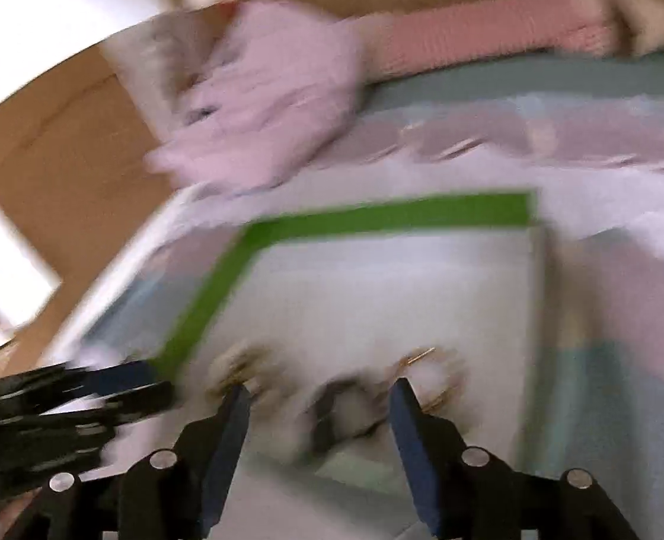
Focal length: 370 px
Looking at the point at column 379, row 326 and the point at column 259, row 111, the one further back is the point at column 259, row 111.
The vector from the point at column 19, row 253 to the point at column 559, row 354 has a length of 30.3 in.
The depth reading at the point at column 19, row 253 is 18.9 in.
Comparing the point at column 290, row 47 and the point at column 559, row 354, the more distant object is the point at column 290, row 47.
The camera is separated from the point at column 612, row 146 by 12.8 in.
